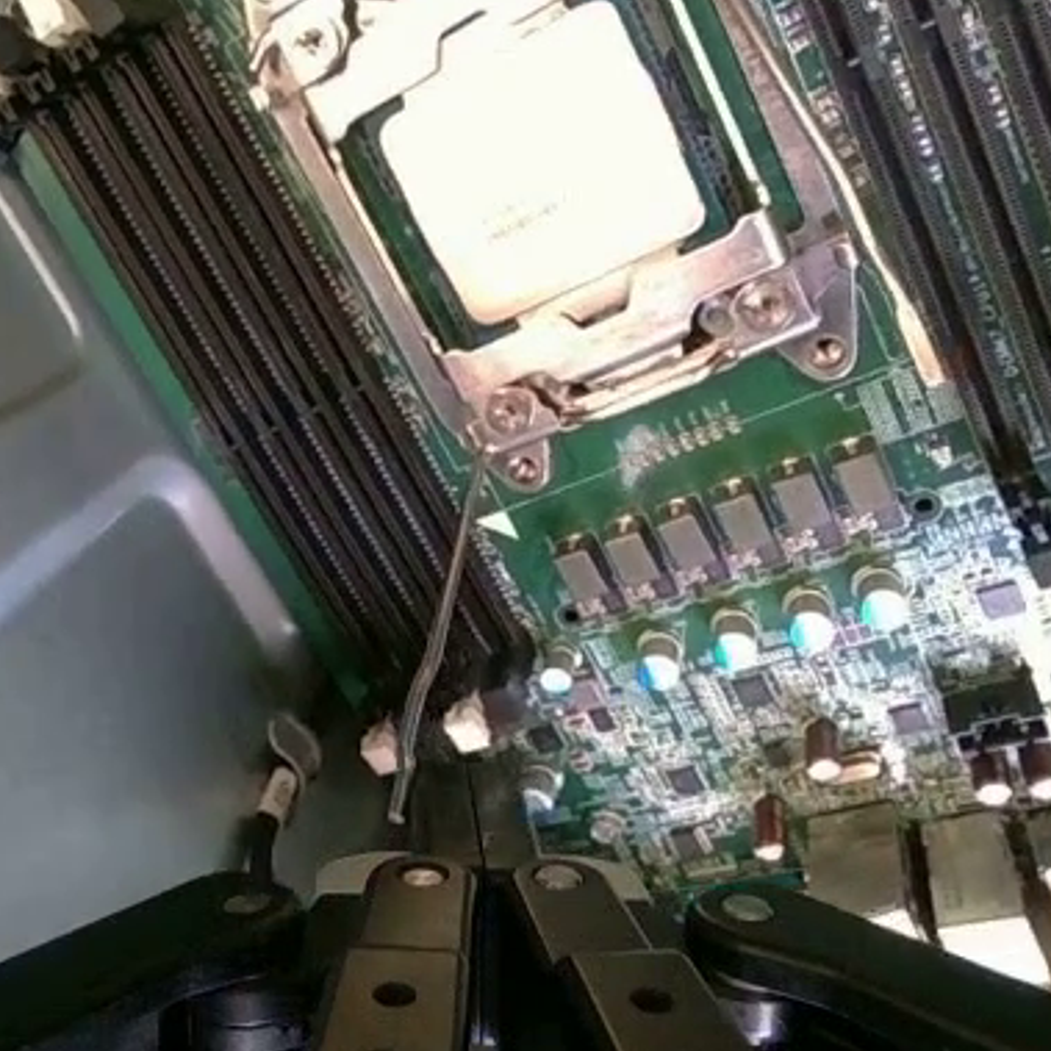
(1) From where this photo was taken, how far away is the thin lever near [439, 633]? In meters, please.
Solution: roughly 0.213 m
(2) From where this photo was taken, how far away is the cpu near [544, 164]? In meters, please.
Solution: roughly 0.172 m
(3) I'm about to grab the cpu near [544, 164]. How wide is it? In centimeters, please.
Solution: roughly 4.2 cm
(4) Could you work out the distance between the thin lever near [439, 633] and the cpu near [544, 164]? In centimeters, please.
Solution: roughly 9.0 cm
